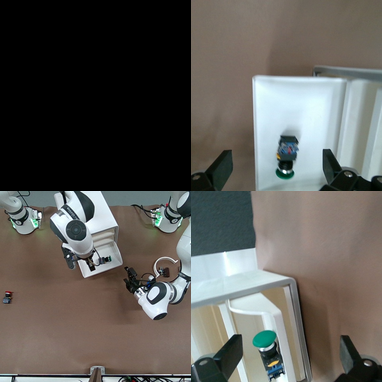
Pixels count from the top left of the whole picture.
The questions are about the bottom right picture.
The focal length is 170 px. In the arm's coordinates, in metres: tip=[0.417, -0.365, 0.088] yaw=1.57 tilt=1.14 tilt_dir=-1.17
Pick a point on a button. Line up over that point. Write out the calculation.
Button: at (266, 345)
Where the gripper would land: (361, 316)
Gap right in the picture ≈ -0.087 m
Gap up in the picture ≈ -0.081 m
Picture right, in the arm's axes = (cos(yaw), sin(yaw)) = (cos(1.57), sin(1.57)) = (0.001, 1.000)
Picture up, in the arm's axes = (-sin(yaw), cos(yaw)) = (-1.000, 0.001)
Move = gap right × picture right + gap up × picture up = -0.087 × (0.001, 1.000) + (-0.081) × (-1.000, 0.001) = (0.081, -0.087) m
Target = tip + move = (0.417, -0.365) + (0.081, -0.087) = (0.498, -0.452) m
Distance to move = √(0.081² + (-0.087)²) = 0.119 m
Lined up before the move (within 0.02 m)? 0.119 ≥ 0.02, so no
